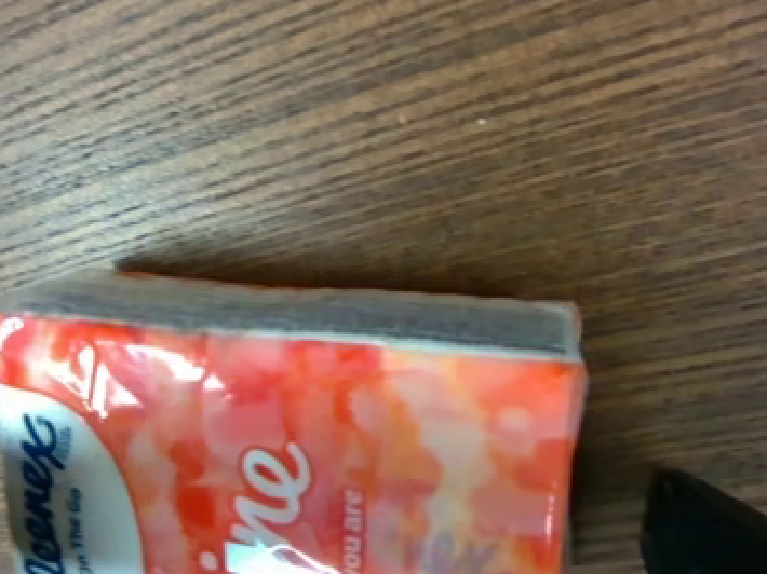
Q: Sideways adjustment for the red packet?
A: Left 0.3 centimetres.
Q: image from the wrist: is it up or down to get on the red packet
A: Up.
Q: Checking: how far is the red packet from my camera right now?
A: About 8.3 centimetres.
